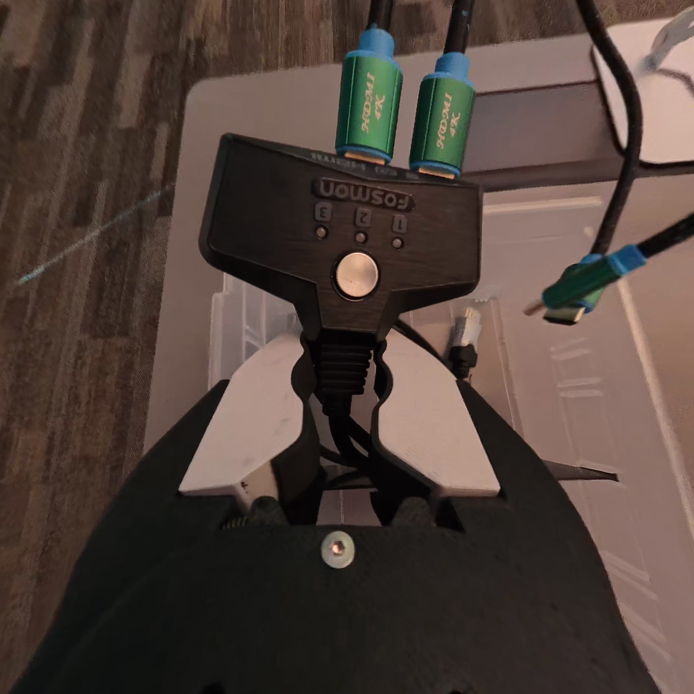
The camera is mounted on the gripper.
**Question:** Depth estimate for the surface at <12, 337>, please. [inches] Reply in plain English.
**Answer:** Roughly 44.7 inches.

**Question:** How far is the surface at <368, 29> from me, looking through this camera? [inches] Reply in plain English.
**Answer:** Depth: 3.5 inches.

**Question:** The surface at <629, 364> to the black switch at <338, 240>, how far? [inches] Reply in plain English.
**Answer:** It's about 6.1 inches.

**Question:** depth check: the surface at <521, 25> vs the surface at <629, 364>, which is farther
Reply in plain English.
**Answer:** I think the surface at <521, 25>.

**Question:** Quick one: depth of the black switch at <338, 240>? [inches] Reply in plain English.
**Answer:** It's 3.6 inches away.

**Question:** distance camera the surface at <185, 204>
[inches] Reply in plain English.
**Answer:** The camera is 11.9 inches from the surface at <185, 204>.

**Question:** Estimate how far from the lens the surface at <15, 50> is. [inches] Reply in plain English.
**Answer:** Roughly 60.9 inches from the viewpoint.

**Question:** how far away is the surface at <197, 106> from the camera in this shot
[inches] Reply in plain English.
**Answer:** 13.1 inches or so.

